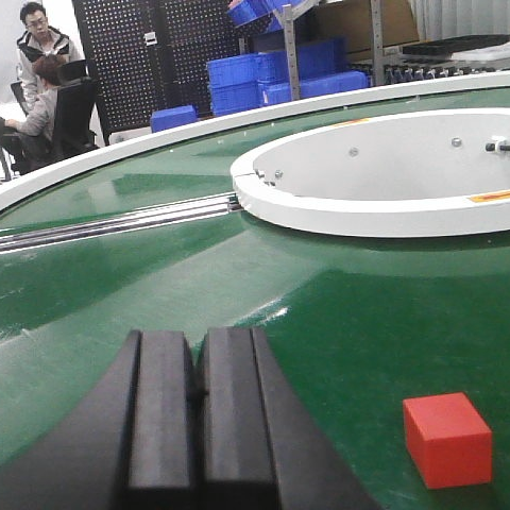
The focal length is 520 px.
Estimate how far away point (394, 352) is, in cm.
41.6
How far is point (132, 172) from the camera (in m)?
1.277
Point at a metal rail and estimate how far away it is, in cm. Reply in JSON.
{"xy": [100, 224], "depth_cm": 89.4}
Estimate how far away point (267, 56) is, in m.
3.191
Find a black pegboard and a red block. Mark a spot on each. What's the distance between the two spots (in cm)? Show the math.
Black pegboard: pixel (142, 54), depth ~ 445.6 cm
Red block: pixel (446, 440), depth ~ 28.3 cm
Offset in the image plane ~ 172.4 cm
Depth offset = 445.6 - 28.3 = 417.3 cm
Distance = sqrt(offset in the image plane**2 + depth offset**2) = sqrt(172.4**2 + 417.3**2) = 451.5 cm
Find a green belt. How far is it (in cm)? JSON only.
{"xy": [81, 318], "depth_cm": 57.1}
